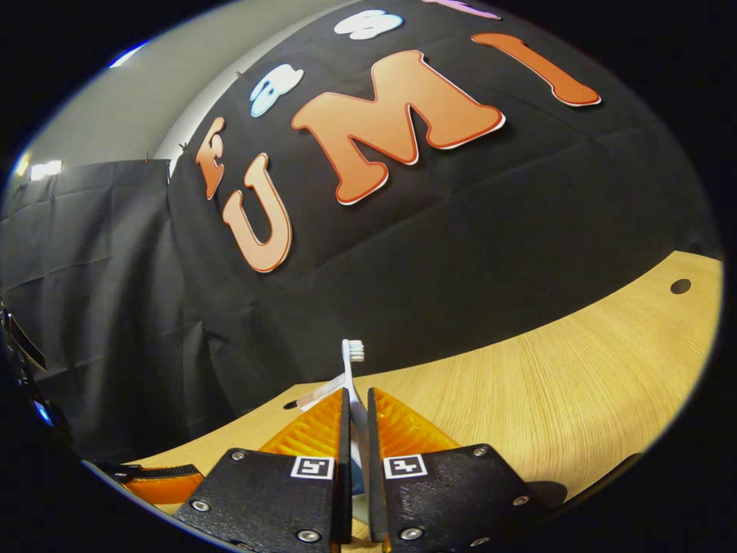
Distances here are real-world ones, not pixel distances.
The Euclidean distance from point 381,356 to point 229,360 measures 0.60m.
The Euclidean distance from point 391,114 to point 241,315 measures 0.75m.
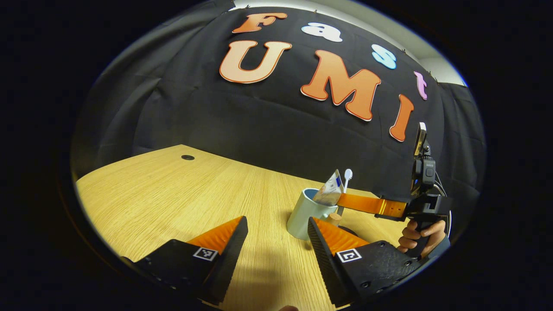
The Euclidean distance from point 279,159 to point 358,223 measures 0.47m.
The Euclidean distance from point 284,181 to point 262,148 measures 0.20m.
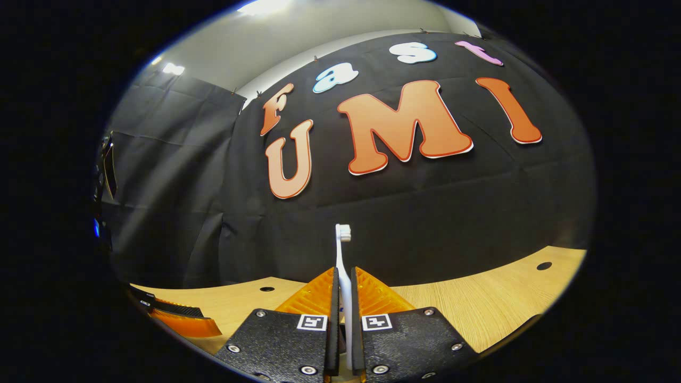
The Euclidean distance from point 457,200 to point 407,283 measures 0.28m.
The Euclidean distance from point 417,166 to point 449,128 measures 0.15m.
